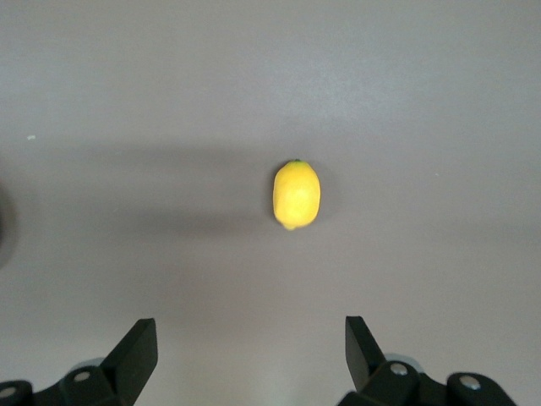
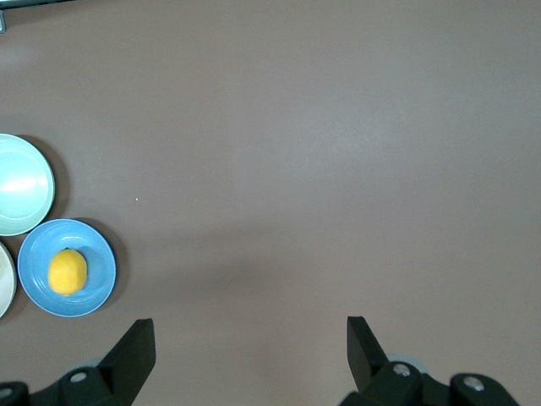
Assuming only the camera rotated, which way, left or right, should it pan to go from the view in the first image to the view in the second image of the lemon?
right
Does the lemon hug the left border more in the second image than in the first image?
yes
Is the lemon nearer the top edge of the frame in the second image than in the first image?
no
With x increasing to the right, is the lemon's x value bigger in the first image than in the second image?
yes
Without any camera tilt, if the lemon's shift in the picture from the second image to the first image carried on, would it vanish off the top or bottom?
top
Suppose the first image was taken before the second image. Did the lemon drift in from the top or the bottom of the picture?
the top
